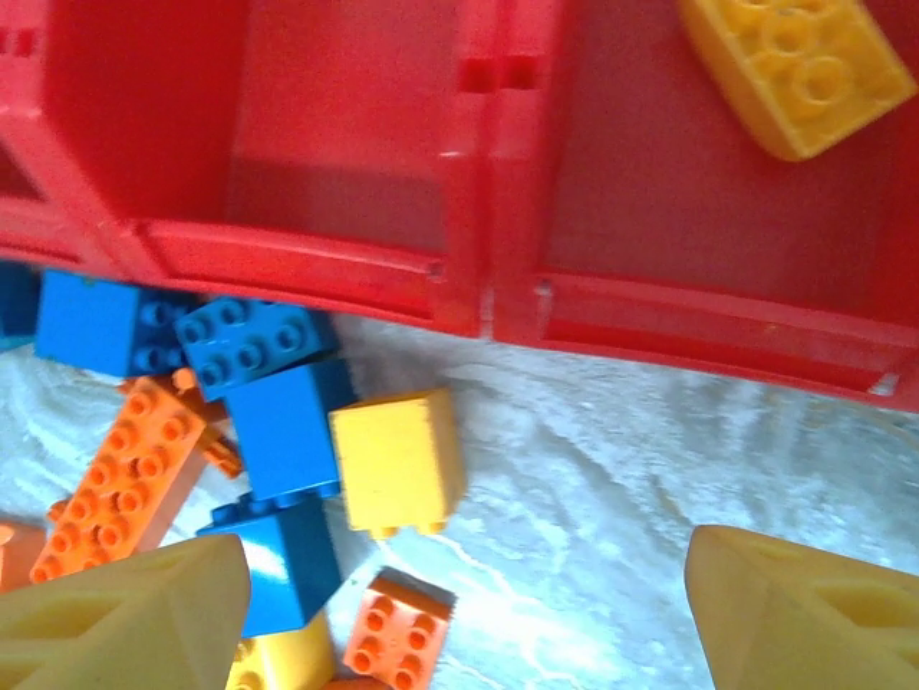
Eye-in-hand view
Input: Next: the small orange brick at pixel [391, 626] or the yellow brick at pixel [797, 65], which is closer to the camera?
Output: yellow brick
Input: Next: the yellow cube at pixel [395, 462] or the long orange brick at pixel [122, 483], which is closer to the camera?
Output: yellow cube
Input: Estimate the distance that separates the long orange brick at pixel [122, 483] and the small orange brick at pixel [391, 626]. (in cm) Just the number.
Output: 11
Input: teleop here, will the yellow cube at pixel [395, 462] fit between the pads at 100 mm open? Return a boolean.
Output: True
